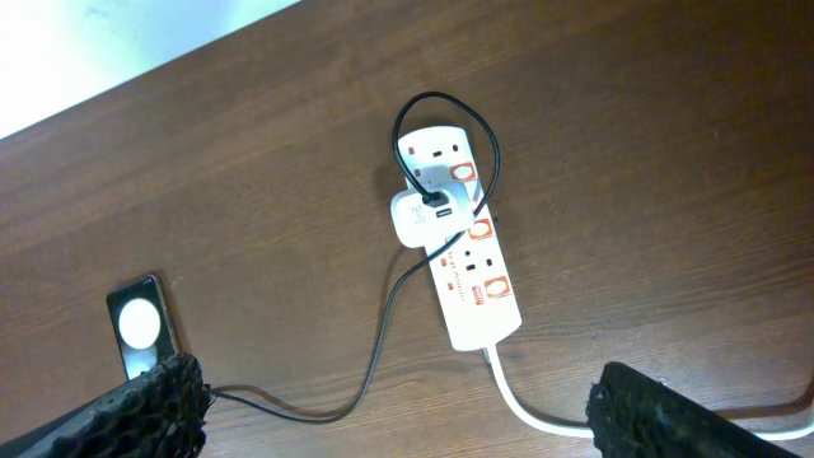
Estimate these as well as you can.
**Find: distance between gripper tips and the white adapter at x=471, y=274.**
282 millimeters

